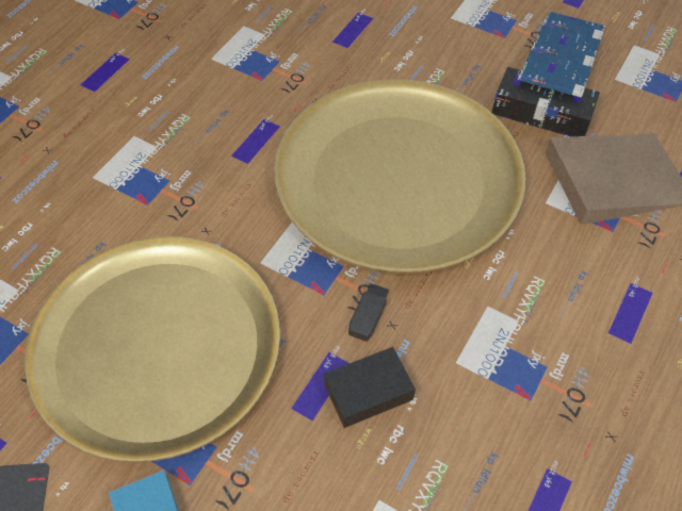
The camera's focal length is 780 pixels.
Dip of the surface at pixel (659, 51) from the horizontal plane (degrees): 0
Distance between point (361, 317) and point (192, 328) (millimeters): 116
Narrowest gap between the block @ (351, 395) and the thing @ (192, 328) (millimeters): 32
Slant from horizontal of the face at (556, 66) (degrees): 12
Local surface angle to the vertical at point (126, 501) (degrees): 90
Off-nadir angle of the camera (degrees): 34
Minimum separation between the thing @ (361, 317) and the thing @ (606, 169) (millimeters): 160
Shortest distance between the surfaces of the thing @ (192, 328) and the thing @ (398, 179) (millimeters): 46
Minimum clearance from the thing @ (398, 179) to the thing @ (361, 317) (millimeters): 9
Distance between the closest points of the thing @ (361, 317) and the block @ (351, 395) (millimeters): 17
